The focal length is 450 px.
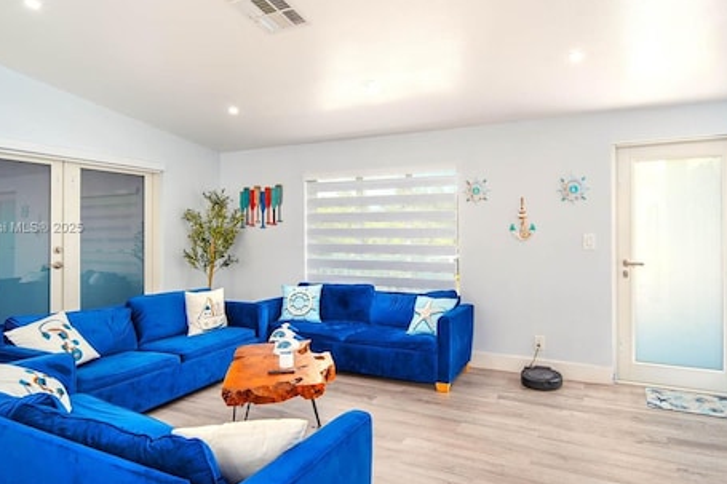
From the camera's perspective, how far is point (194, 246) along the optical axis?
553 cm

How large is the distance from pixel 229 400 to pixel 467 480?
54.3 inches

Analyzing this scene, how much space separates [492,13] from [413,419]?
2.72 m

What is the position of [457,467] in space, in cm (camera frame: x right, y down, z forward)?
(54, 127, 254)

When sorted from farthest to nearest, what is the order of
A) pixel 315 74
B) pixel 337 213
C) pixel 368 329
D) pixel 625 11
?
pixel 337 213, pixel 368 329, pixel 315 74, pixel 625 11

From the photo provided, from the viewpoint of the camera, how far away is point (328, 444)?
1490mm

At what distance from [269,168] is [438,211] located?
226 cm

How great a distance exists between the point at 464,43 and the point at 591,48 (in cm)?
82

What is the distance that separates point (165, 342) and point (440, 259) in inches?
104

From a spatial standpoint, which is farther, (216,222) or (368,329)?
(216,222)

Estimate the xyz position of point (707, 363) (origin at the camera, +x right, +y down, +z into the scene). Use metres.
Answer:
(2.87, 1.01, 3.57)

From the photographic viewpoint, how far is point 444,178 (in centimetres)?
453

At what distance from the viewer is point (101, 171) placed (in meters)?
4.73

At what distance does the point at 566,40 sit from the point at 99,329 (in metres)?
3.95

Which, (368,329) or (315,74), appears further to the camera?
(368,329)

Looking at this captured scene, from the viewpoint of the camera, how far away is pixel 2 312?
13.2ft

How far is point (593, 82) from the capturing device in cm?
321

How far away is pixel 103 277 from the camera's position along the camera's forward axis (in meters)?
4.77

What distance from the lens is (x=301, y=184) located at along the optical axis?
17.6 feet

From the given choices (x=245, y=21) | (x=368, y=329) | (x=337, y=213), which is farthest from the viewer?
(x=337, y=213)

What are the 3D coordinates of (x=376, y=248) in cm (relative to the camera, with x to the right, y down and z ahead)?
(16, 6, 495)

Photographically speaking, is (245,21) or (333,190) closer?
(245,21)

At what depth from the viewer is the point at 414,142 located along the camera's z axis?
15.4ft
